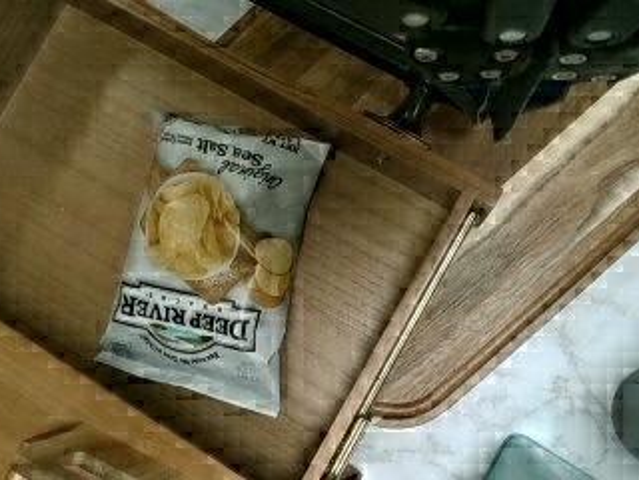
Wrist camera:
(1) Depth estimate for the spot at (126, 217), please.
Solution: roughly 18.0 in
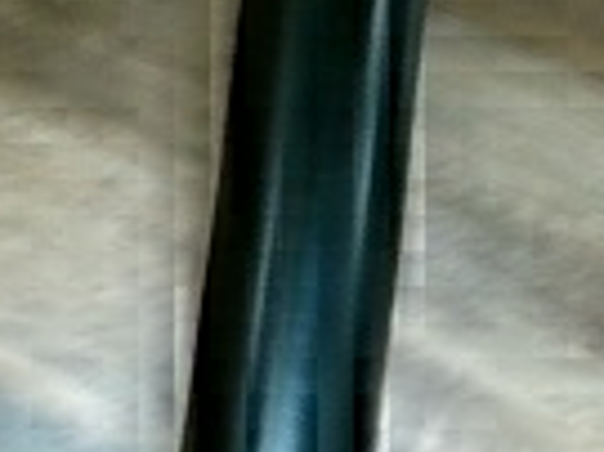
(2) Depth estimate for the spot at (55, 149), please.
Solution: roughly 8.4 in
